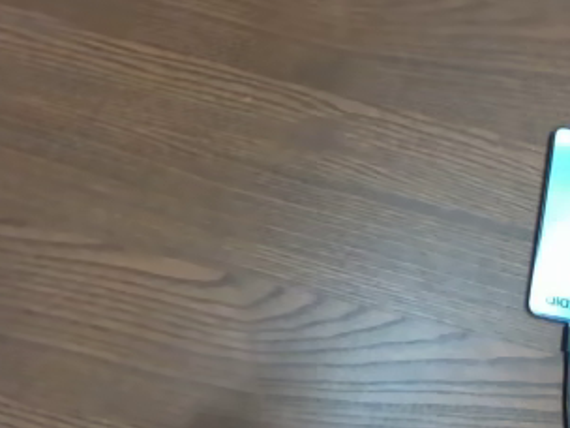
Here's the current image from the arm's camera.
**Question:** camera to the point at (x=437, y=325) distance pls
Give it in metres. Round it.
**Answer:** Close to 0.44 metres.

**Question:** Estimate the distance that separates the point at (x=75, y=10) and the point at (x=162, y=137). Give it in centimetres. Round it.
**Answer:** The distance is about 13 centimetres.

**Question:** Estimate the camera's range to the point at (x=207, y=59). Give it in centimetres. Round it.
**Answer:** Looks like 51 centimetres.

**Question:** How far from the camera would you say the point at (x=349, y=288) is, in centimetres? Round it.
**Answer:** 45 centimetres, roughly.

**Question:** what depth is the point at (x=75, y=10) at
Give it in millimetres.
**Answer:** 526 millimetres, roughly.

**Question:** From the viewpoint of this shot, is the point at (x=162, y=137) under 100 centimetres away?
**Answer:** Yes.

